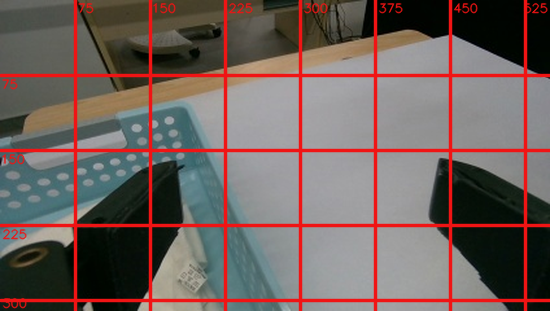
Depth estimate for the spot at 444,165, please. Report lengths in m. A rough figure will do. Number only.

0.08

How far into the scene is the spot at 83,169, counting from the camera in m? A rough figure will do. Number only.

0.26

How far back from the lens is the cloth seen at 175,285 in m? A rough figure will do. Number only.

0.21

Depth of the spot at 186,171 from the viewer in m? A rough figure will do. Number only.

0.31

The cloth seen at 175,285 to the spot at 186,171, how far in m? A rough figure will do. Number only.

0.14

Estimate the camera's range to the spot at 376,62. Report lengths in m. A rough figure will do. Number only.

0.51

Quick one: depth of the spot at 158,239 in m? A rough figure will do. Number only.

0.08

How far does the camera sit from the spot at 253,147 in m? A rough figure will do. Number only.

0.35

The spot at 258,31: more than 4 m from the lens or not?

no

